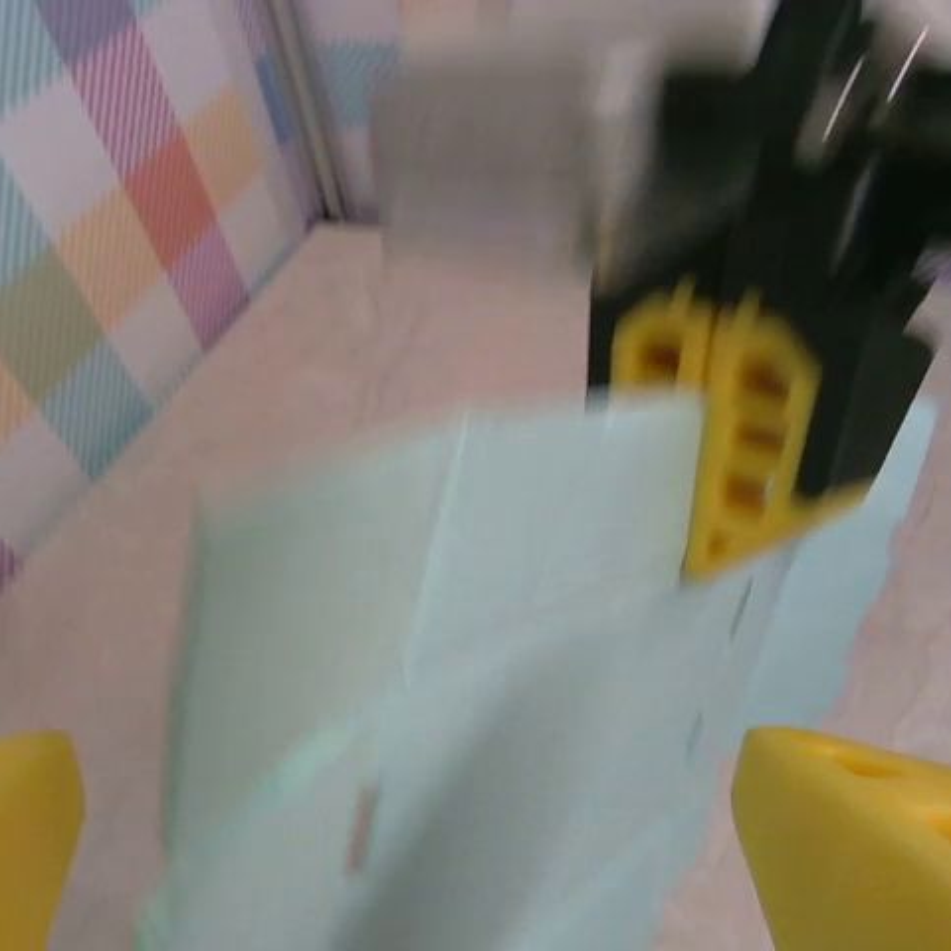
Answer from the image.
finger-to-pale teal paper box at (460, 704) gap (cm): 3.2
